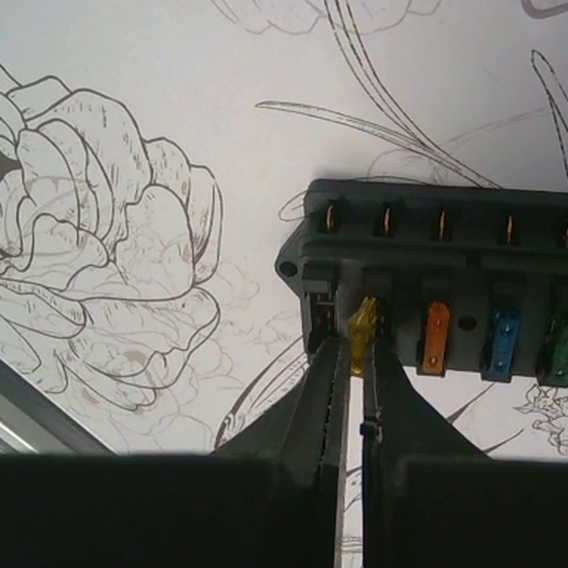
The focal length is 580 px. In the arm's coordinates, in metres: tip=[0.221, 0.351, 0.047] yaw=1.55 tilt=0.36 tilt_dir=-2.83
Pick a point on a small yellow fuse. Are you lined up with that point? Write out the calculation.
Small yellow fuse: pixel (363, 323)
Spot straight below the gripper: (347, 325)
Offset right in the picture ~ 0.007 m
Offset up in the picture ~ 0.011 m
Picture right, in the arm's axes = (cos(yaw), sin(yaw)) = (cos(1.55), sin(1.55)) = (0.021, 1.000)
Picture up, in the arm's axes = (-sin(yaw), cos(yaw)) = (-1.000, 0.021)
Move = offset right * picture right + offset up * picture up = 0.007 * (0.021, 1.000) + 0.011 * (-1.000, 0.021) = (-0.011, 0.007) m
New position = tip + move = (0.221, 0.351) + (-0.011, 0.007) = (0.210, 0.358) m
Length of the move = sqrt((-0.011)**2 + 0.007**2) = 0.013 m
Lined up (within 0.02 m)? 0.013 < 0.02, so yes
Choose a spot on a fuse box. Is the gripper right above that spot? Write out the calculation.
Fuse box: pixel (477, 278)
Spot straight below the gripper: (347, 325)
Offset right in the picture ~ 0.034 m
Offset up in the picture ~ 0.017 m
Picture right, in the arm's axes = (cos(yaw), sin(yaw)) = (cos(1.55), sin(1.55)) = (0.021, 1.000)
Picture up, in the arm's axes = (-sin(yaw), cos(yaw)) = (-1.000, 0.021)
Move = offset right * picture right + offset up * picture up = 0.034 * (0.021, 1.000) + 0.017 * (-1.000, 0.021) = (-0.016, 0.034) m
New position = tip + move = (0.221, 0.351) + (-0.016, 0.034) = (0.205, 0.385) m
Length of the move = sqrt((-0.016)**2 + 0.034**2) = 0.038 m
Lined up (within 0.02 m)? 0.038 >= 0.02, so no
